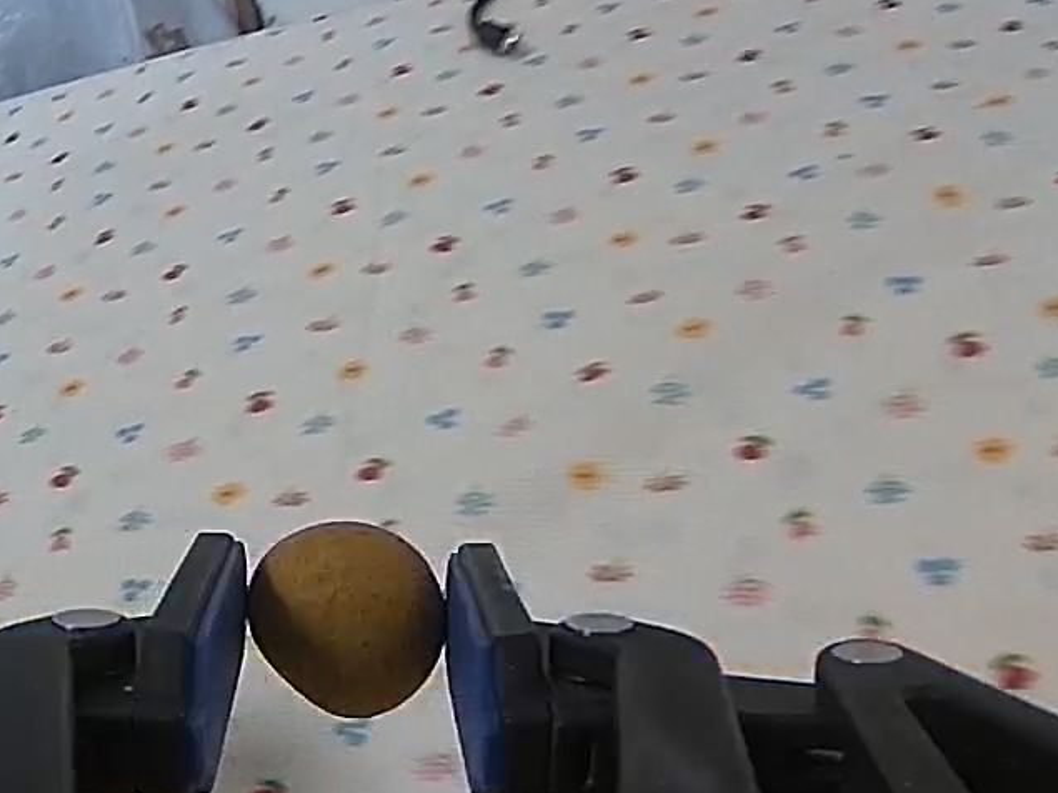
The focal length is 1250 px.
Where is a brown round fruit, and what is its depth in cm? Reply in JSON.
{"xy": [340, 610], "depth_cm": 12.9}
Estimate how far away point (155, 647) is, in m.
0.103
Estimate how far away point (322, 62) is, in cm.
48.2
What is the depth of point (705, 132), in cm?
36.1
